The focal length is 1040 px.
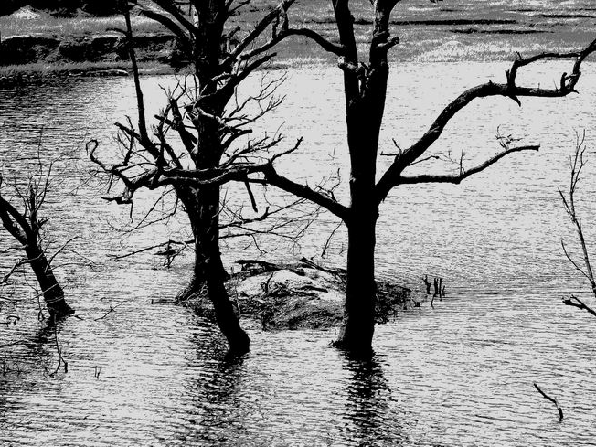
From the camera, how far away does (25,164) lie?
5963 centimetres

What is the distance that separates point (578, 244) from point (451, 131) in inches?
1246

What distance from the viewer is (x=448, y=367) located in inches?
1078

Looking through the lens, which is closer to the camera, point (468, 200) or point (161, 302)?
point (161, 302)

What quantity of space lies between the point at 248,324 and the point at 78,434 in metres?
9.46

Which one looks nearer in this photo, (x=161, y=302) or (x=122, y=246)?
(x=161, y=302)

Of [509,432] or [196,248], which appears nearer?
[509,432]

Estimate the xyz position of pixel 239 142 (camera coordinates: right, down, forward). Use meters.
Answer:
(-3.45, -4.84, 61.68)

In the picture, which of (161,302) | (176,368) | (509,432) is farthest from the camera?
(161,302)

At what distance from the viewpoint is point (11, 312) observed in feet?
109

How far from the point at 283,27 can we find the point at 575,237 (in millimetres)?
20742

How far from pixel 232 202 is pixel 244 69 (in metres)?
22.9

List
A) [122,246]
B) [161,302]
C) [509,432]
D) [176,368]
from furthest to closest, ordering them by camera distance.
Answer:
1. [122,246]
2. [161,302]
3. [176,368]
4. [509,432]

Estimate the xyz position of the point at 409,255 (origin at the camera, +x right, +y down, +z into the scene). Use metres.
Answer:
(4.24, 1.22, 39.69)

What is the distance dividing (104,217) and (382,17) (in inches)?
1001

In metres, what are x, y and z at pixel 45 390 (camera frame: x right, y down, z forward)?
(-6.47, 4.28, 26.49)

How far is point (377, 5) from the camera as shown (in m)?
25.7

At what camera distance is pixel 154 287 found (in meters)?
36.8

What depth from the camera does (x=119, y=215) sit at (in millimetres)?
48387

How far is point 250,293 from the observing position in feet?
112

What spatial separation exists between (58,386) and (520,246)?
20.5 metres

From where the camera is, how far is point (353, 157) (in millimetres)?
25803

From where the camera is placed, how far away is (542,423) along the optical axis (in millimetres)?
23377
